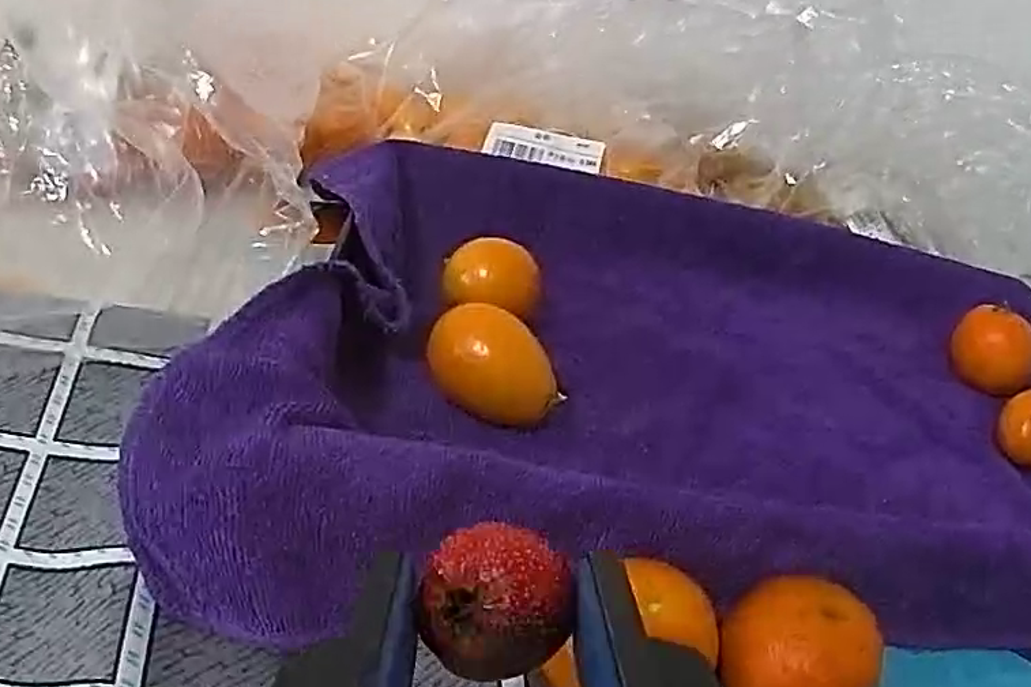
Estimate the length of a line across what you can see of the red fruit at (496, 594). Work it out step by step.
Actual size ~ 2.3 cm
Edges: (496, 522), (496, 680)
Apparent size = 680 - 522 = 158 px
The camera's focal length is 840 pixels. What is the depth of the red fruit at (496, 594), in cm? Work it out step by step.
Depth = focal length * actual size / apparent size = 840 * 2.3 / 158 = 12.2 cm
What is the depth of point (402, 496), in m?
0.17
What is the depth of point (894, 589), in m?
0.20
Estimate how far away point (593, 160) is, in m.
0.39
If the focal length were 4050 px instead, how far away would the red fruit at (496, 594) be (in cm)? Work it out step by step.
Depth = focal length * actual size / apparent size = 4050 * 2.3 / 158 = 59.0 cm
